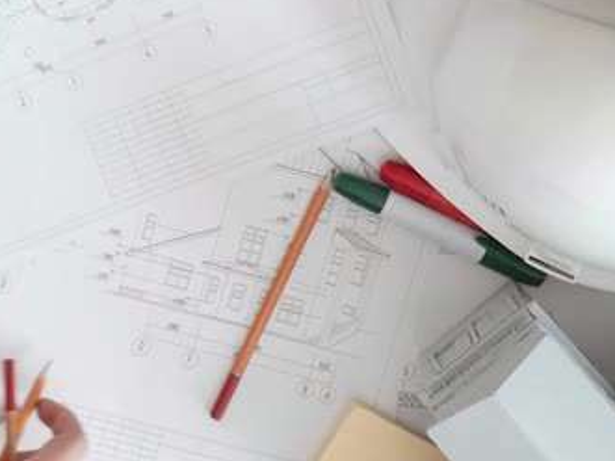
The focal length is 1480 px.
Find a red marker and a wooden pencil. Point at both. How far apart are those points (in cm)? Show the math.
Red marker: at (422, 192), depth: about 93.3 cm
Wooden pencil: at (274, 296), depth: about 94.7 cm
Offset across the image: about 11.4 cm
Depth offset = 94.7 - 93.3 = 1.4 cm
Total distance = sqrt(offset across the image^2 + depth offset^2) = sqrt(11.4^2 + 1.4^2) = 11.5 cm
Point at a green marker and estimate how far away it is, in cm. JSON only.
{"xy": [437, 229], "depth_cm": 93.5}
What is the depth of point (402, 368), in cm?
95.8
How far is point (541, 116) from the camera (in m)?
0.79
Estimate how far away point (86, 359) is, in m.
0.95
